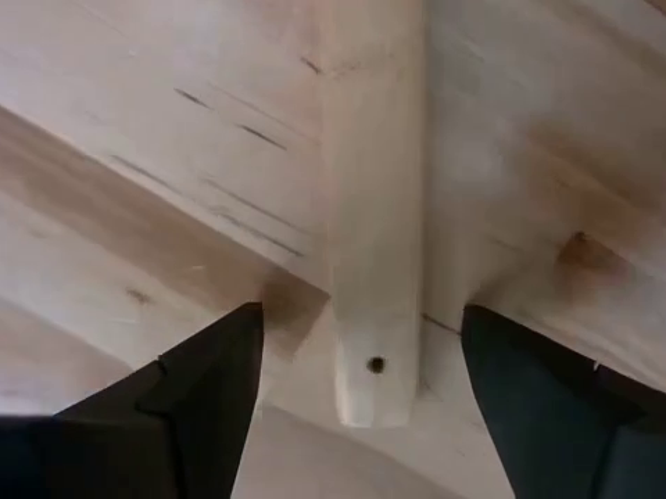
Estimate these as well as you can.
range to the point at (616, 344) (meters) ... 0.111
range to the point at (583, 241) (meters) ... 0.105
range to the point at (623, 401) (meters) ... 0.063
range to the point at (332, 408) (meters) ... 0.119
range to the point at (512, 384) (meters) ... 0.084
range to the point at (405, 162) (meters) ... 0.101
